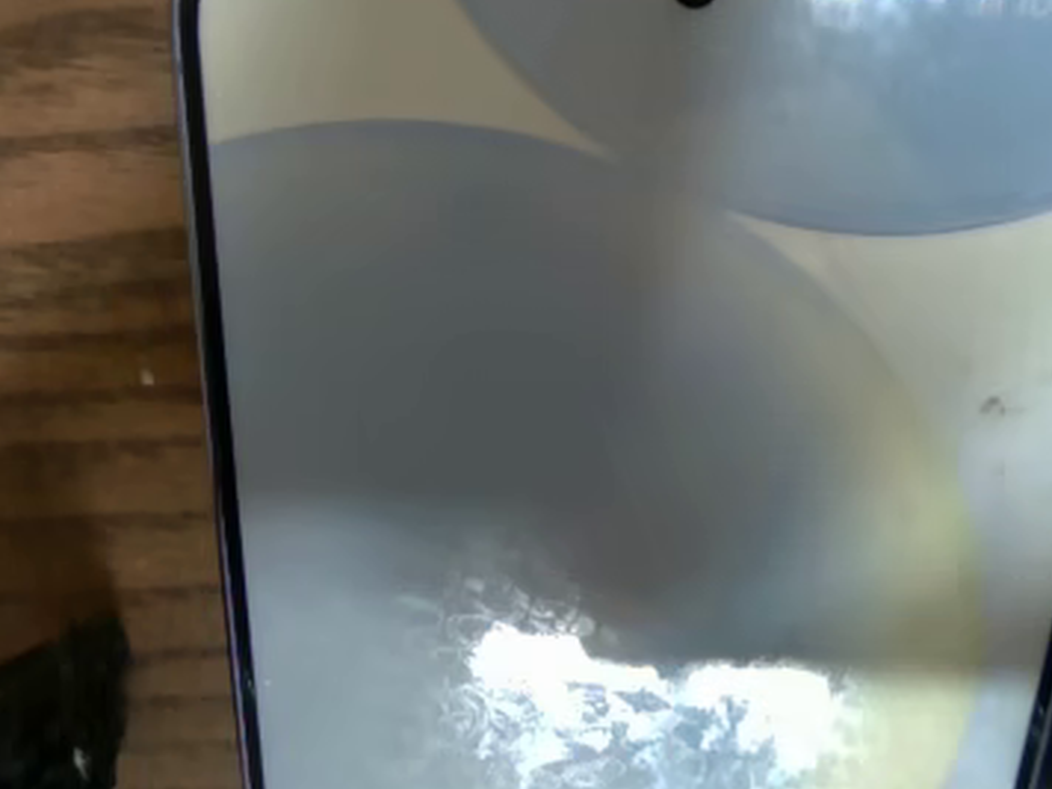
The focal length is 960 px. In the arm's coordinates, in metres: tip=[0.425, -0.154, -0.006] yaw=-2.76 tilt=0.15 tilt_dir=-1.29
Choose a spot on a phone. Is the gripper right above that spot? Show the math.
Phone: at (687, 181)
Where the gripper would land: (572, 687)
Gap right in the image ~ 0.007 m
Gap up in the image ~ 0.051 m
Image right, in the arm's axes = (cos(yaw), sin(yaw)) = (cos(-2.76), sin(-2.76)) = (-0.928, -0.372)
Image up, in the arm's axes = (-sin(yaw), cos(yaw)) = (0.372, -0.928)
Move = gap right * image right + gap up * image up = 0.007 * (-0.928, -0.372) + 0.051 * (0.372, -0.928) = (0.012, -0.050) m
New position = tip + move = (0.425, -0.154) + (0.012, -0.050) = (0.437, -0.204) m
Length of the move = sqrt(0.012**2 + (-0.050)**2) = 0.051 m
Lined up (within 0.02 m)? 0.051 >= 0.02, so no
